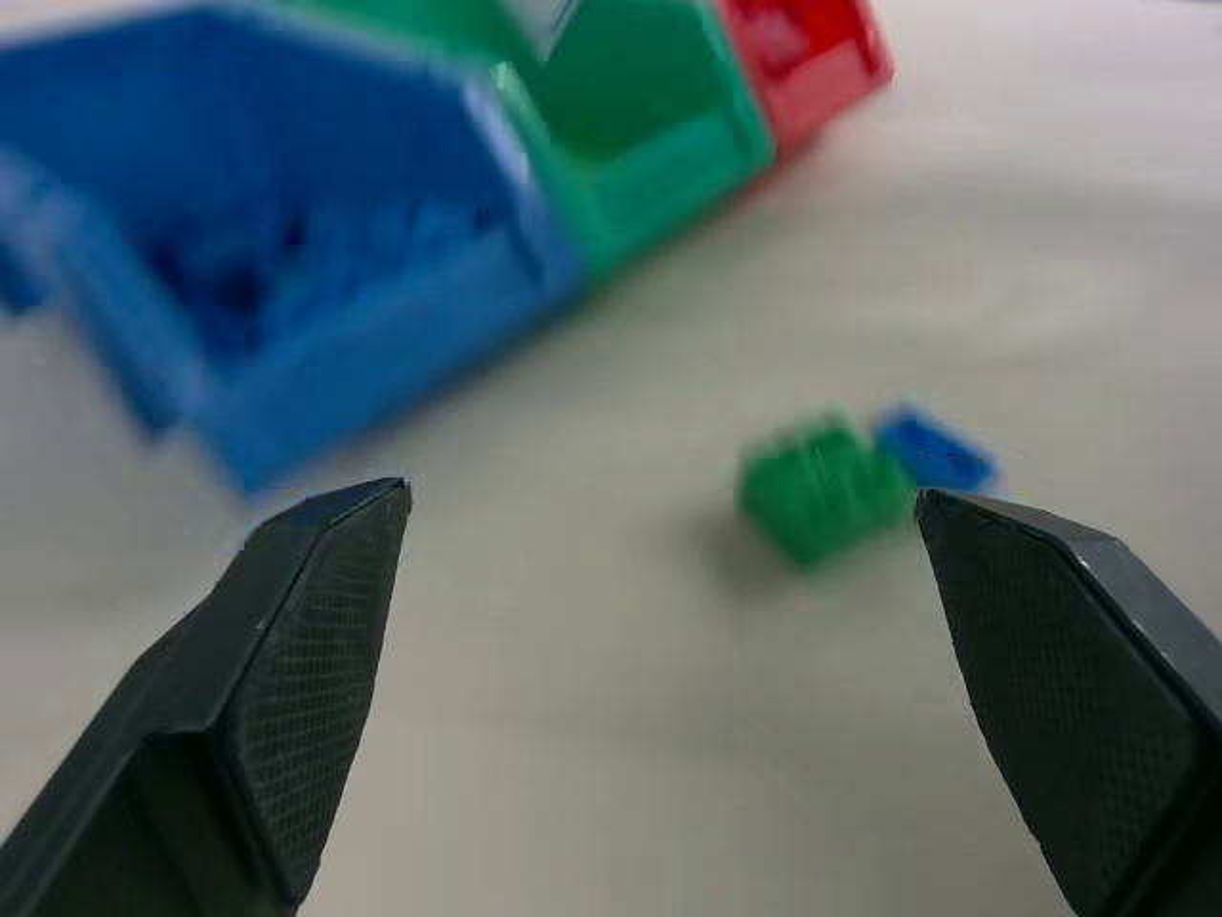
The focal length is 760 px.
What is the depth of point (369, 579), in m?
0.085
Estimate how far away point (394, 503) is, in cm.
9.5
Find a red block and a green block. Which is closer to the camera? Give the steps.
Red block: at (816, 56), depth ≈ 33.7 cm
Green block: at (821, 491), depth ≈ 18.4 cm
Comparison: 18.4 < 33.7
Closer: green block
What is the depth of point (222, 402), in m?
0.170
